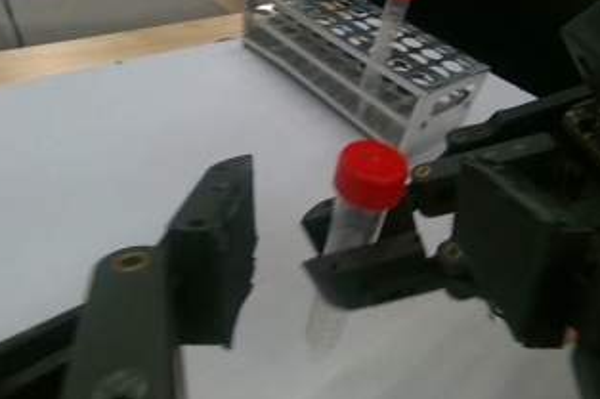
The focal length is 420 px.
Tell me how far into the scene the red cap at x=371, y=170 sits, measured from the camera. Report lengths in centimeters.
12.3 centimeters
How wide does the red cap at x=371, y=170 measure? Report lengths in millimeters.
20 millimeters
